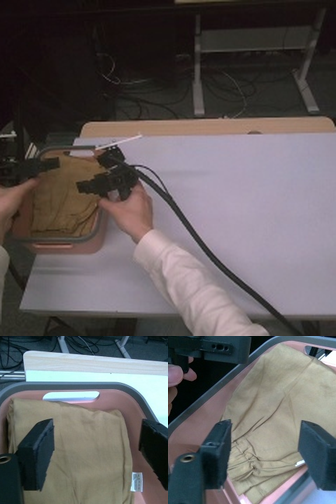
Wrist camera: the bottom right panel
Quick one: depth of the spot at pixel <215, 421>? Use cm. 26.7 cm.
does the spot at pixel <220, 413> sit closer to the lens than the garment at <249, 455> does No.
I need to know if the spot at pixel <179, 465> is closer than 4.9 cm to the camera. No.
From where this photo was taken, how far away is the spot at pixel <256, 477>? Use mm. 206 mm.
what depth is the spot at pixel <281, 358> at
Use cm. 24.2 cm.
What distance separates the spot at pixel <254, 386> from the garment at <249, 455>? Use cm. 11.0 cm.
